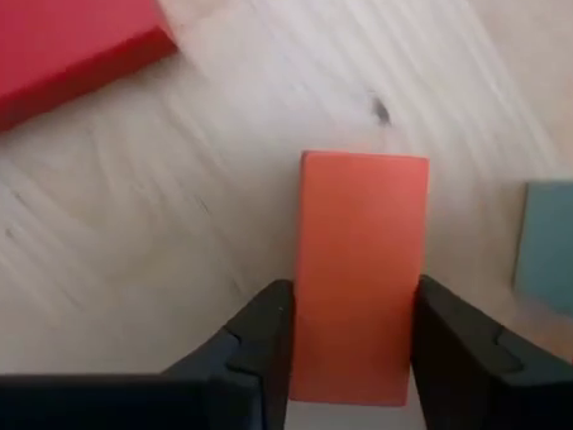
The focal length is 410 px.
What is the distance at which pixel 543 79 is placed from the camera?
10.3cm

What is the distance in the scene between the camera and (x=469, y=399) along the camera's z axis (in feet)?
0.216

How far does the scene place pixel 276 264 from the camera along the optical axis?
0.109 meters

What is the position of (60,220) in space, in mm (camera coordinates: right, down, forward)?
(-59, 2, 110)

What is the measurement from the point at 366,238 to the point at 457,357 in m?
0.030

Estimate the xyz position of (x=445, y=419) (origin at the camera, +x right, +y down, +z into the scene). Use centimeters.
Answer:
(3.1, 3.9, 7.6)

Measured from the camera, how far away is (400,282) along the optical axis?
8.8cm

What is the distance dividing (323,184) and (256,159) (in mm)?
25

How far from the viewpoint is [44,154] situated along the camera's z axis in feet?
0.359

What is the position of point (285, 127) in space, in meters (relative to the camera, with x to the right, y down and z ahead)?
(0.000, -0.023, 0.106)

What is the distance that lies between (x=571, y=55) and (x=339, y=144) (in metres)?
0.065

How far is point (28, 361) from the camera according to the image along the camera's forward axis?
11.3cm

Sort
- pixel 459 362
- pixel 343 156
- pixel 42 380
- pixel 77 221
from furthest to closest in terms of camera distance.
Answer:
pixel 77 221 → pixel 343 156 → pixel 459 362 → pixel 42 380

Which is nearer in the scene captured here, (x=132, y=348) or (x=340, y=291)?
(x=340, y=291)

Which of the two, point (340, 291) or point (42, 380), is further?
point (340, 291)

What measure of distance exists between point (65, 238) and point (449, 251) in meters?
0.101

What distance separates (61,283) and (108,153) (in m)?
0.037

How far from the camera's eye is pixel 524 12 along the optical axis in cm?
10.2

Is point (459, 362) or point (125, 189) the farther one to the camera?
point (125, 189)

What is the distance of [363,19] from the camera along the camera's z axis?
4.10 inches

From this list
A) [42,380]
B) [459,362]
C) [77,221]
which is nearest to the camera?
[42,380]

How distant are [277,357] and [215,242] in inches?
1.64

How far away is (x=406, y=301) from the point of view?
9.2cm
